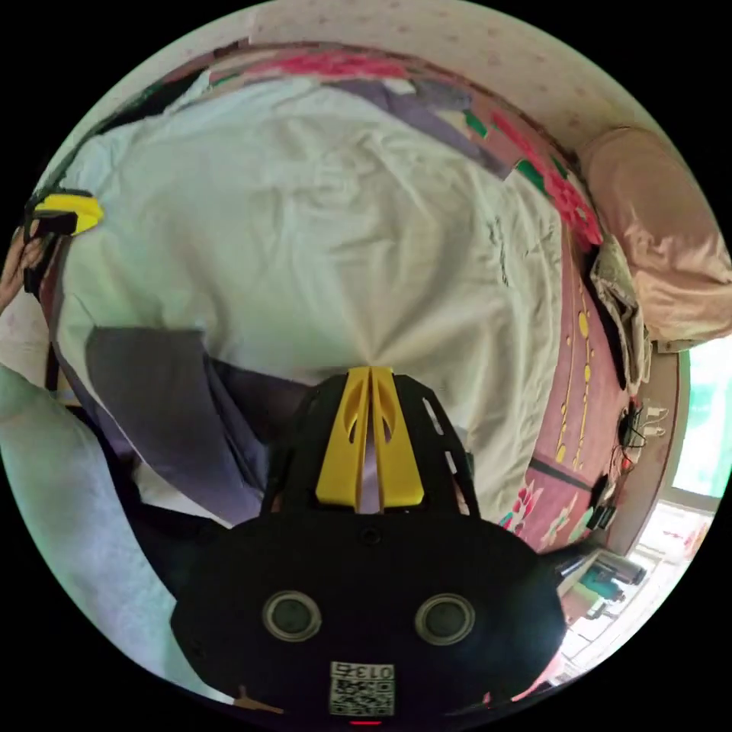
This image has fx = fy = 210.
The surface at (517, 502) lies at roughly 285 millimeters from the camera.
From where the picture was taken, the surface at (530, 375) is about 257 millimeters away.
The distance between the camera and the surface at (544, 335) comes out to 269 millimeters.
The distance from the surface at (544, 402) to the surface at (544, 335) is 108 millimeters.
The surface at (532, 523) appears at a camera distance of 310 millimeters.
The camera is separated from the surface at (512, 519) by 288 millimeters.
